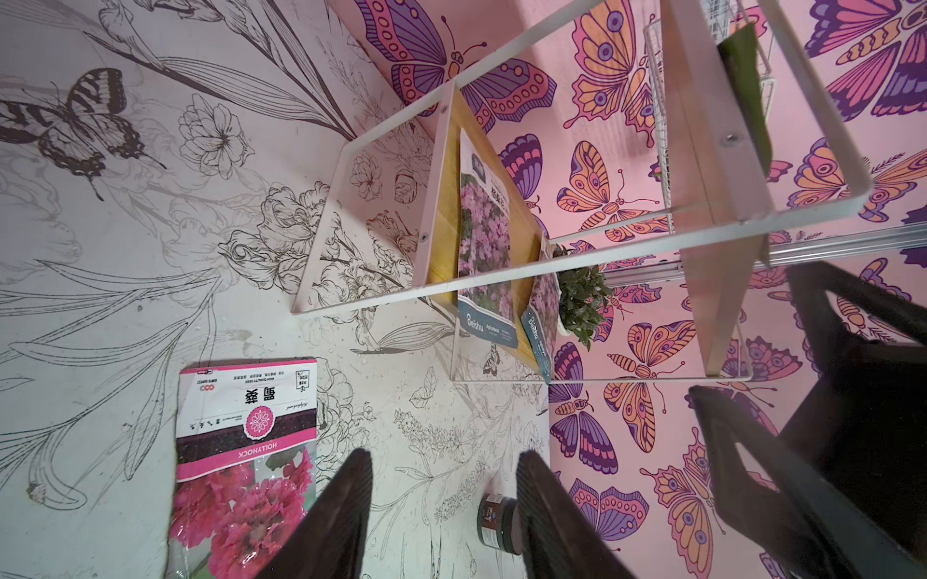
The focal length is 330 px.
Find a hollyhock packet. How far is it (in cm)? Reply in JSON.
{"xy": [246, 408], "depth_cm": 26.1}
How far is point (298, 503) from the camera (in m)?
0.29
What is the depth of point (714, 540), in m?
0.64
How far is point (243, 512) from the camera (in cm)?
25.2
